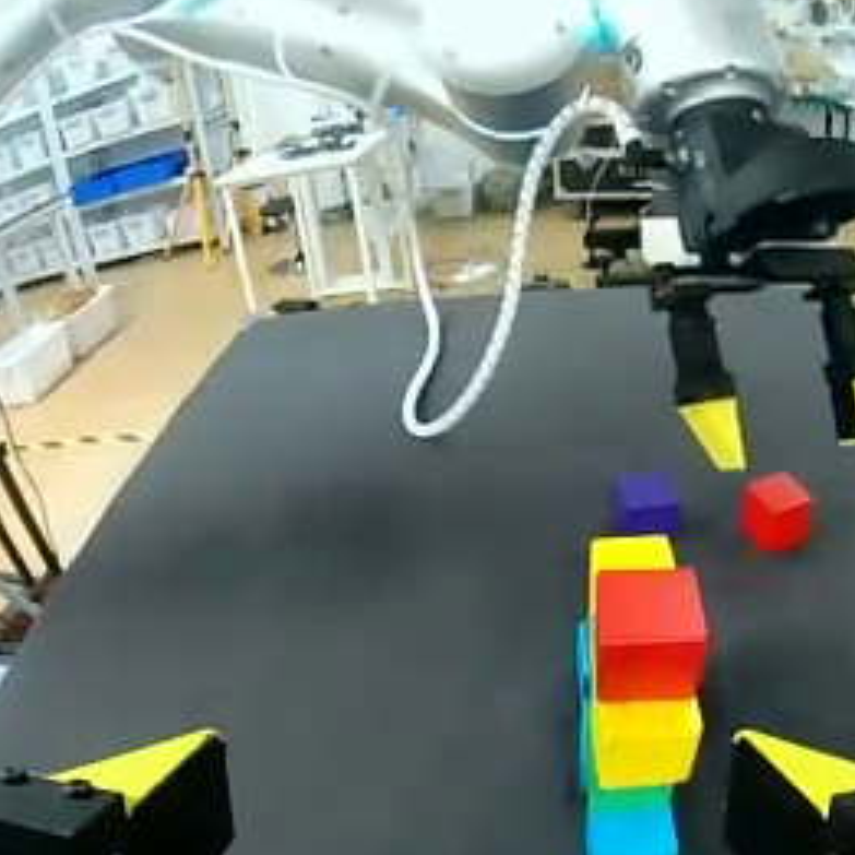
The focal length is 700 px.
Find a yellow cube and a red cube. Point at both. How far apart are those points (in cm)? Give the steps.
Yellow cube: at (646, 738), depth ≈ 19.6 cm
Red cube: at (653, 620), depth ≈ 19.2 cm
Difference across the image ≈ 3.7 cm
Depth difference = 19.6 - 19.2 = 0.4 cm
Total distance = √(difference across the image² + depth difference²) = √(3.7² + 0.4²) = 3.7 cm
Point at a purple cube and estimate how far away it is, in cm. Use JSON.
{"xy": [646, 499], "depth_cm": 37.9}
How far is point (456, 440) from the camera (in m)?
0.492
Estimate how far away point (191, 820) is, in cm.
8.9
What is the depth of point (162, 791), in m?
0.081
